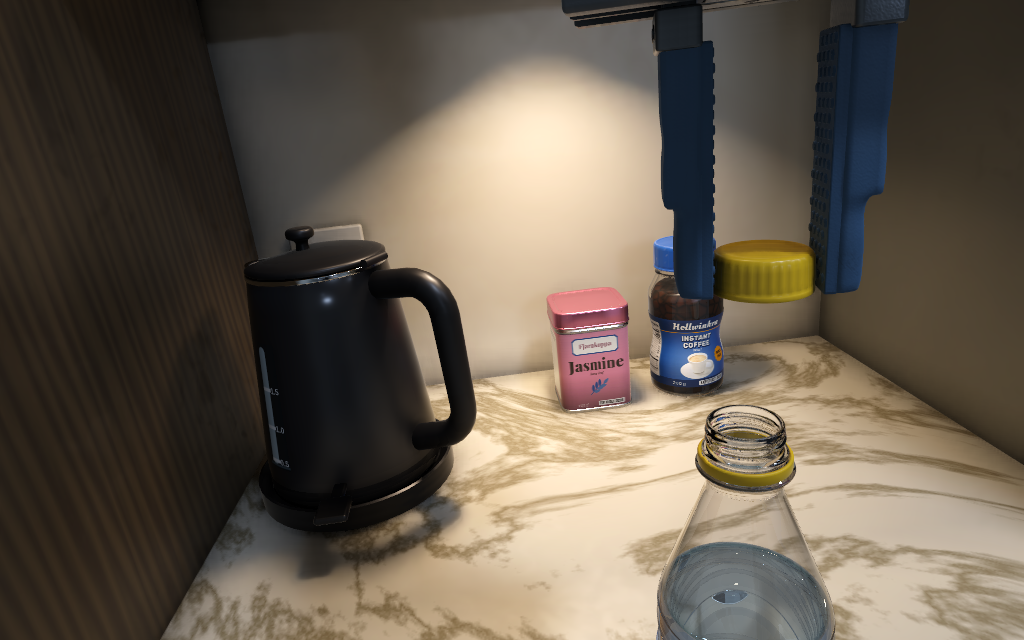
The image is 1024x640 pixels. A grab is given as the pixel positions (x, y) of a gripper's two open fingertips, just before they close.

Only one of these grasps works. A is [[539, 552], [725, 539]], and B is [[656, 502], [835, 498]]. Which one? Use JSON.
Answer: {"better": "B", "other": "finger_hits_object"}

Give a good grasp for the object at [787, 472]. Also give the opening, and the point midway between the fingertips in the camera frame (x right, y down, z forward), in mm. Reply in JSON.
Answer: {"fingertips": [[664, 491], [830, 508]], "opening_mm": 55, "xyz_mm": [82, 63, 222]}

